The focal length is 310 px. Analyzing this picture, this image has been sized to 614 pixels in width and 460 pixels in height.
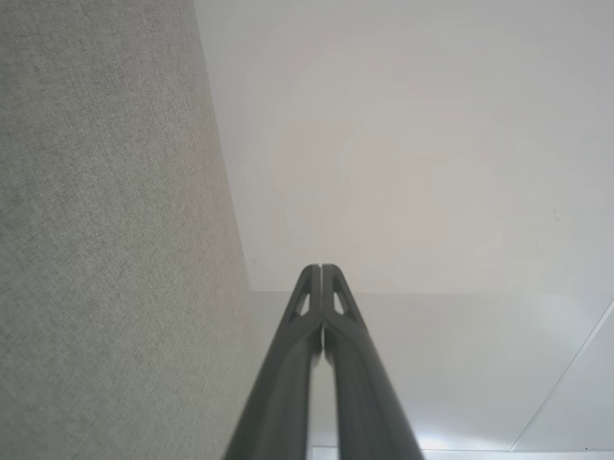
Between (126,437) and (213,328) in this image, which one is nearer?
(126,437)

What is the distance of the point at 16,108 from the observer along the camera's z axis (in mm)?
130

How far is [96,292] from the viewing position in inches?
7.00

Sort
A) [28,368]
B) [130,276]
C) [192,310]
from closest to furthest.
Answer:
[28,368], [130,276], [192,310]

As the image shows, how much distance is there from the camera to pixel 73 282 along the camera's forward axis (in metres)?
0.162

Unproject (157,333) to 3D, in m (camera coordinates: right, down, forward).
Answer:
(-0.110, 0.076, 0.237)

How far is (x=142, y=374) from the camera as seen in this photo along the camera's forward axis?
0.726ft

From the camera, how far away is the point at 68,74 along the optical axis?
154 mm

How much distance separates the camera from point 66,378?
0.163m

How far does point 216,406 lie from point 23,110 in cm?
34.1

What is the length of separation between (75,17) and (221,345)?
1.055 ft

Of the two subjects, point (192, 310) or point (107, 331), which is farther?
point (192, 310)

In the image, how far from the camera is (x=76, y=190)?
16.1 centimetres

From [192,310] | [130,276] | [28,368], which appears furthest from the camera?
[192,310]

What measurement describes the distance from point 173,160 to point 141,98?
0.055m

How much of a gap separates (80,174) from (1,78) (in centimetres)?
5.2

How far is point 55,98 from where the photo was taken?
148mm

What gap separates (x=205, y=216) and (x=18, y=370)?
196 mm

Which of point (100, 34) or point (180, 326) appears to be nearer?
point (100, 34)

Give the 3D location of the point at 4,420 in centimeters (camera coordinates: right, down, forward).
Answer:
(-12.7, 8.1, 13.3)

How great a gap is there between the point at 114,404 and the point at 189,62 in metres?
0.276

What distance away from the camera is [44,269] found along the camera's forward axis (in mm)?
146

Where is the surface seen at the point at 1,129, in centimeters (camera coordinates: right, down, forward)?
(-12.2, -4.0, 12.4)
